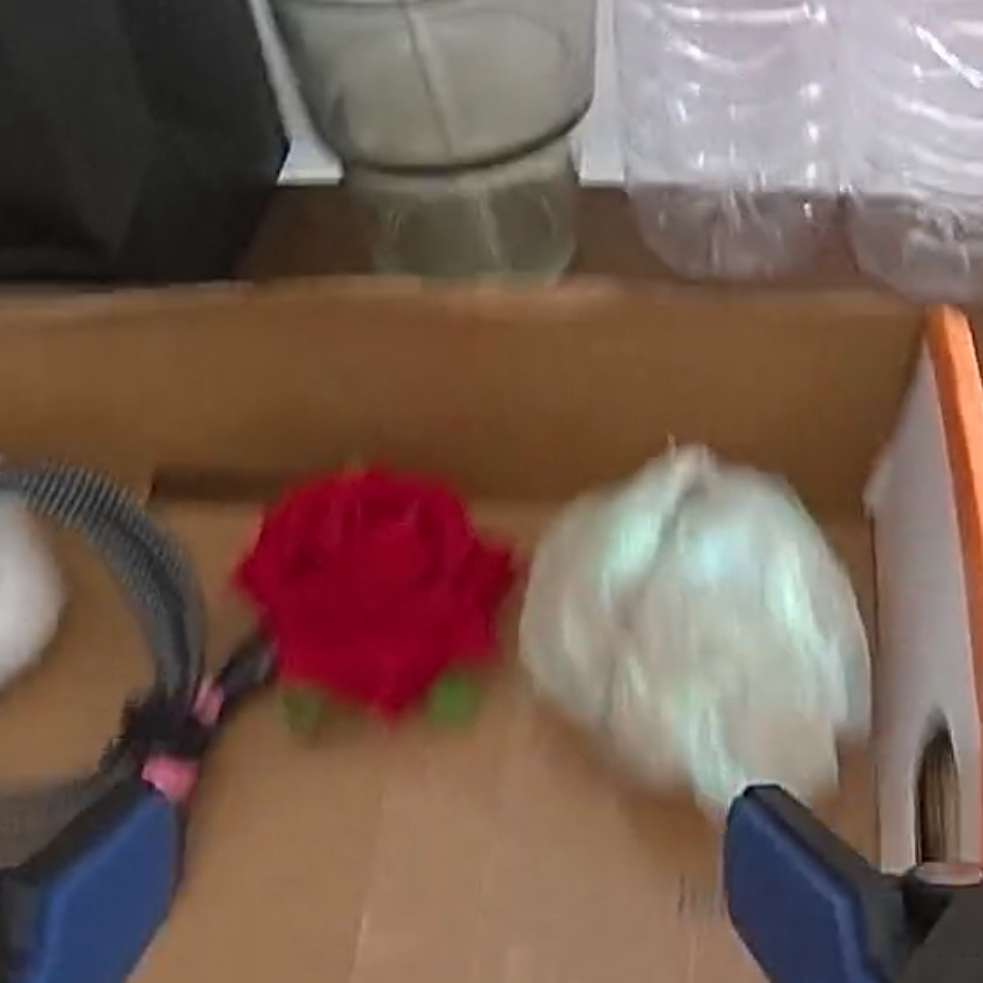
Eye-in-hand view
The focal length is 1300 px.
The distance from the camera to the red artificial rose is 27.6 cm.
The span of the red artificial rose from edge to edge is 5.7 cm.
